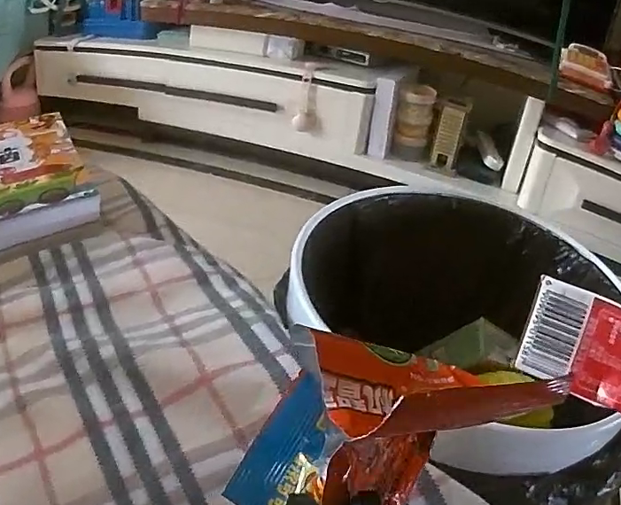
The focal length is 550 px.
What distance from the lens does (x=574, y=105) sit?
117.4cm

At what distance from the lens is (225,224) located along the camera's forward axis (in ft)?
4.240

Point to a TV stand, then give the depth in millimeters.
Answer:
[263, 81], 1395 millimeters

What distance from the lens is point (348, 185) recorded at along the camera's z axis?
146.6 centimetres

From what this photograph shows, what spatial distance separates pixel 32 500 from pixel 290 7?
4.802ft

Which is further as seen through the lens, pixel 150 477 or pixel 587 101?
pixel 587 101

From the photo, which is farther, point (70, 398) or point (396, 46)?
point (396, 46)

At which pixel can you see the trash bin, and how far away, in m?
(530, 448), 0.197 m

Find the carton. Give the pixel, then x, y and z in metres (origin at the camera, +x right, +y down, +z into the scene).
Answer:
[609,354], at (0.092, 0.028, 0.148)

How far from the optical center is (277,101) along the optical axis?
1.409 meters

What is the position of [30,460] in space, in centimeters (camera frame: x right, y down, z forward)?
(-11.1, 7.5, 18.2)

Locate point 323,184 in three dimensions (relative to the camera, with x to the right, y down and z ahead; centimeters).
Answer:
(3.5, -18.4, 147.0)

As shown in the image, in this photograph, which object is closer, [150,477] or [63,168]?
[150,477]

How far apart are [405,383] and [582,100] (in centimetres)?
127.9

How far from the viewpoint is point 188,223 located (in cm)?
128.2

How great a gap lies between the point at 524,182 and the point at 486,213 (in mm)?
1032

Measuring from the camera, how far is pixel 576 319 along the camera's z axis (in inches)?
6.15

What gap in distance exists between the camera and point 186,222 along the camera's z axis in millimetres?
1288

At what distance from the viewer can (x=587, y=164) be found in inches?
46.22

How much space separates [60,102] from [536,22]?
1.483 m
